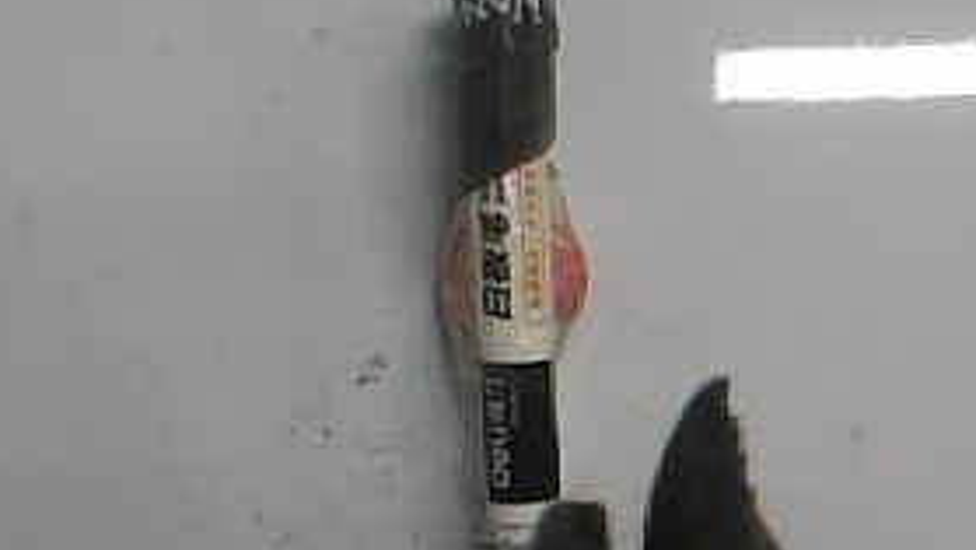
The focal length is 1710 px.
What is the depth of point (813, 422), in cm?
35.7
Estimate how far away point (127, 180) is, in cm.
34.8
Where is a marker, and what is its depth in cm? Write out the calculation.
Pixel: (508, 271)
Edges: (449, 243), (575, 243)
Size in pixels = 575 − 449 = 126 px
Physical size ≈ 2.4 cm
Distance = focal length × physical size / size in pixels = 1710 × 2.4 / 126 = 32.6 cm
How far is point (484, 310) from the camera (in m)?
0.329
